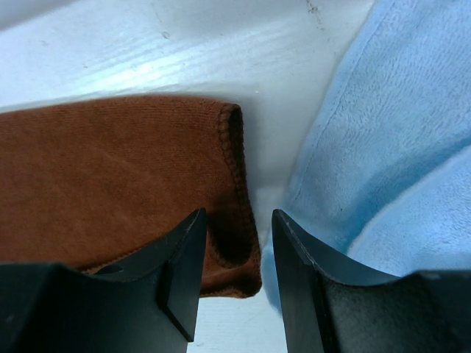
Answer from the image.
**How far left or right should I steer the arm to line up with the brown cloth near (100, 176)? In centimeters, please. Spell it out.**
Left eight centimetres.

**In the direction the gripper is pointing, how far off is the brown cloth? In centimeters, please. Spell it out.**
Three centimetres.

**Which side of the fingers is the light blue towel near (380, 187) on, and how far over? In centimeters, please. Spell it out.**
Right seven centimetres.

